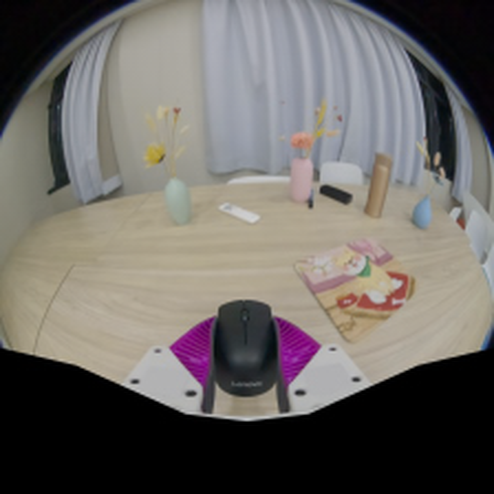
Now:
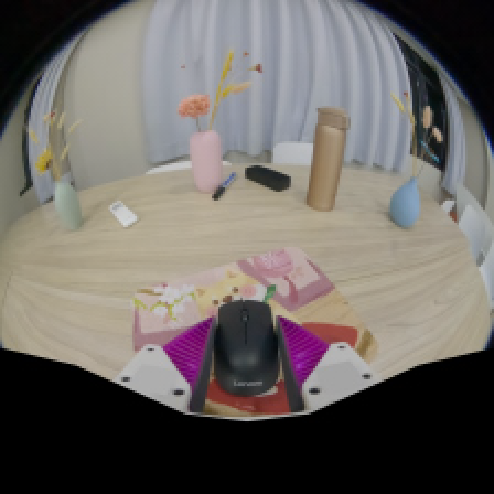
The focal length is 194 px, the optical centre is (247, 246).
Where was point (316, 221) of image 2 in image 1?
[374, 224]
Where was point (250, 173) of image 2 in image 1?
[323, 190]
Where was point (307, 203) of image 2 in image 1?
[365, 213]
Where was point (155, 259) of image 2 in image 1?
[294, 243]
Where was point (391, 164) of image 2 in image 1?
[409, 179]
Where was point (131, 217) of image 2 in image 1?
[254, 216]
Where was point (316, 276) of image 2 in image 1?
[383, 252]
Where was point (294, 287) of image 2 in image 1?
[376, 256]
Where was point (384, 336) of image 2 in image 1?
[420, 280]
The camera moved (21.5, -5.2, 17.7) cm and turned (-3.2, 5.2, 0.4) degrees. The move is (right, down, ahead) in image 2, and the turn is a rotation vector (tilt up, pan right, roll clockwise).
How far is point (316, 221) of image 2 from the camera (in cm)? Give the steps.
Match in image 1: (374, 224)
Lens distortion: too large to triangulate
Depth ≈ 35.7 cm
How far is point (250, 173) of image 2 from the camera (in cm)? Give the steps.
Match in image 1: (323, 190)
Lens distortion: too large to triangulate
Depth ≈ 48.9 cm
